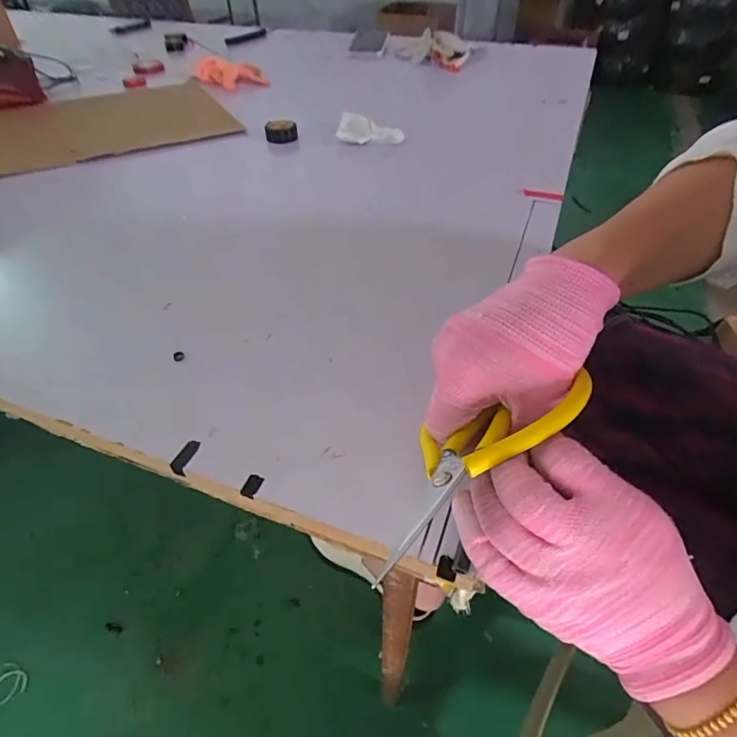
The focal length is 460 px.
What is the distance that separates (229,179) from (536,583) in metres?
0.619

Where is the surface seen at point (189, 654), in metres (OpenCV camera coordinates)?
(-0.312, 0.499, 0.804)

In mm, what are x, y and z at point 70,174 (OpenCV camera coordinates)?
(-400, -261, 618)

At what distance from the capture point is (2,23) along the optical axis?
1076mm

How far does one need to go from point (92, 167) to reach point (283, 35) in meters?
0.805

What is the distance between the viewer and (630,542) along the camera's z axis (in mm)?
204

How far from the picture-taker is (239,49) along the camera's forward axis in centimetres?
123.4

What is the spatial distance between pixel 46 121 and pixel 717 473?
44.81 inches

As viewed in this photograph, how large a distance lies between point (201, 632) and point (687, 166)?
0.950 m

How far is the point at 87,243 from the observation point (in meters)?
0.704

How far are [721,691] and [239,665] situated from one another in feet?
2.609

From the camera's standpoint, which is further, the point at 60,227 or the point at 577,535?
the point at 60,227

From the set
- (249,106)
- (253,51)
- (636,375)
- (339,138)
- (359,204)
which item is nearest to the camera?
(636,375)

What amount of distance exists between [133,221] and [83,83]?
0.517 metres

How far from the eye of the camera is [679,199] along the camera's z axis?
0.877 ft

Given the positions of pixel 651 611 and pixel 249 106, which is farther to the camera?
pixel 249 106

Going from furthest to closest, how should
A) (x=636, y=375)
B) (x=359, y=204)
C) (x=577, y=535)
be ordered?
(x=359, y=204) > (x=636, y=375) > (x=577, y=535)

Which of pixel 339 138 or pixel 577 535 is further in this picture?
pixel 339 138

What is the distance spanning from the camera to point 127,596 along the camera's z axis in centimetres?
88.7

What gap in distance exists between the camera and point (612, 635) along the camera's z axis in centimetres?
21.5

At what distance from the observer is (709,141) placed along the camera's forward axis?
0.301m

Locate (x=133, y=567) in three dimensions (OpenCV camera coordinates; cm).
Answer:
(-48.8, 41.2, 95.4)

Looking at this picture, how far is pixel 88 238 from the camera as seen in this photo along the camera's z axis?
2.286ft
